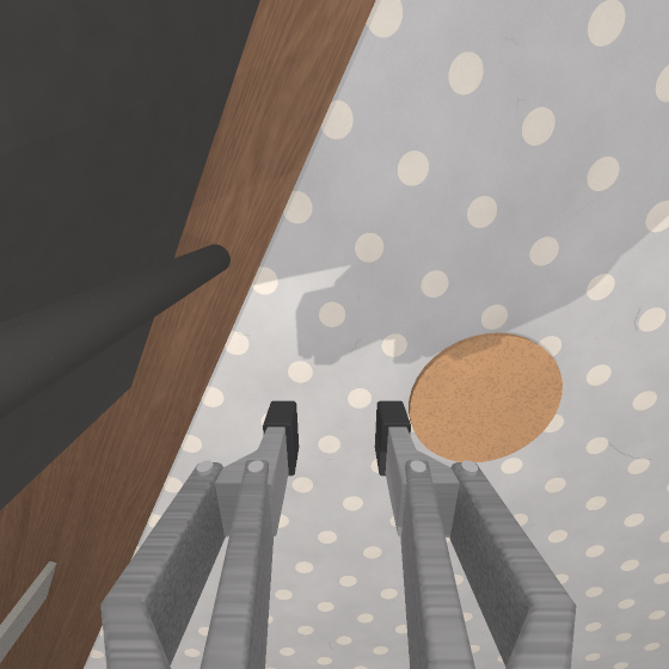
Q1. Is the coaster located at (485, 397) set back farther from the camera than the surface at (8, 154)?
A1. No.

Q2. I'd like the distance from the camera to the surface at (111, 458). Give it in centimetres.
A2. Maybe 136.6cm.

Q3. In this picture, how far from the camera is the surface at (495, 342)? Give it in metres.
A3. It's 0.183m away.

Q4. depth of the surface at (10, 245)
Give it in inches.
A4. About 17.6in.

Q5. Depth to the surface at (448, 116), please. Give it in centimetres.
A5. Close to 14.4cm.

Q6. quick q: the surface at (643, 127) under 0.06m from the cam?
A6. No.

